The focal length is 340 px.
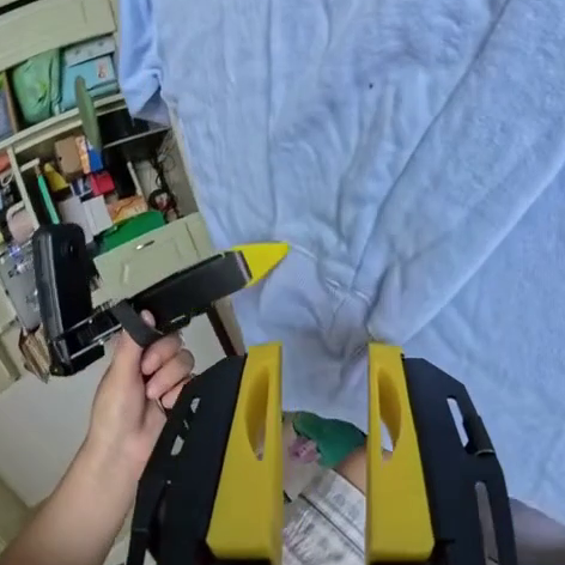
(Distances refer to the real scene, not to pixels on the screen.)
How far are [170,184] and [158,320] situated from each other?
8.697 ft

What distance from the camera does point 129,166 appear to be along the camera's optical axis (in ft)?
8.03

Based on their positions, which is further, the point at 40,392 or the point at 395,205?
the point at 40,392

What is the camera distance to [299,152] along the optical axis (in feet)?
0.87

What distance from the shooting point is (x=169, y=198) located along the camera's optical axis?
105.60 inches

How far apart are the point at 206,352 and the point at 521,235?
3.12 meters

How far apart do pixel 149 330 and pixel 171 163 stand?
2473mm

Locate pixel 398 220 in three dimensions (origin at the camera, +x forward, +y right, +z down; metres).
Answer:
(0.208, 0.072, -0.041)

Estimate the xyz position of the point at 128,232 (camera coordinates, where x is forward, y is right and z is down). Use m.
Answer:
(2.358, -1.109, -0.388)

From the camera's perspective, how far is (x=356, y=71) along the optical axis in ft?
0.61

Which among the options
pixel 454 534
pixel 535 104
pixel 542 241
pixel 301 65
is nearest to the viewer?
pixel 454 534

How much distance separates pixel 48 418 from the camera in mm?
2488

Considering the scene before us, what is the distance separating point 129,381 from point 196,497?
0.20m

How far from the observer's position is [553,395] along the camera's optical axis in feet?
0.56

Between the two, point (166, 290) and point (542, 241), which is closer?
point (542, 241)

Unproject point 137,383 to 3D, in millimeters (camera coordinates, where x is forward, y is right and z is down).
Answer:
(240, -113, 72)

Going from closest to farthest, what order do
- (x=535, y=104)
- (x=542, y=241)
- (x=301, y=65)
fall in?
(x=535, y=104) → (x=542, y=241) → (x=301, y=65)

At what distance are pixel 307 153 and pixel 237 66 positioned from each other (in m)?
0.12

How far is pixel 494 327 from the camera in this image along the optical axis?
20.2 centimetres

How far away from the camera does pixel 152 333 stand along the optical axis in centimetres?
24.5

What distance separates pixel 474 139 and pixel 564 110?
0.05 meters

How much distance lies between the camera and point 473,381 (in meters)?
0.23

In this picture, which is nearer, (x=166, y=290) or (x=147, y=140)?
(x=166, y=290)
